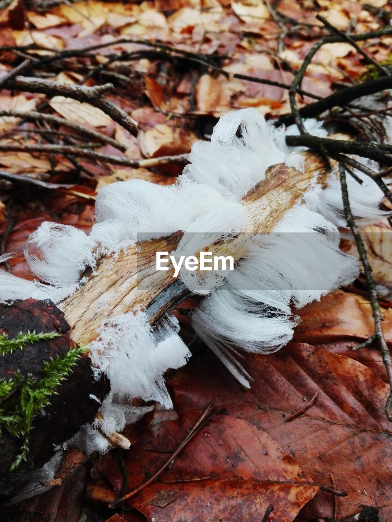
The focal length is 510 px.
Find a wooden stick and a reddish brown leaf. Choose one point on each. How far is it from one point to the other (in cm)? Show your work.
Wooden stick: at (161, 285), depth ≈ 22.2 cm
Reddish brown leaf: at (207, 94), depth ≈ 42.9 cm
Gap in the image plane ≈ 15.5 cm
Depth gap = 42.9 − 22.2 = 20.7 cm
Straight-line distance = √(gap in the image plane² + depth gap²) = √(15.5² + 20.7²) = 25.9 cm
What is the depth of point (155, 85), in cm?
44.1
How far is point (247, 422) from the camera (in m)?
0.24
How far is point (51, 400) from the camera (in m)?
0.19
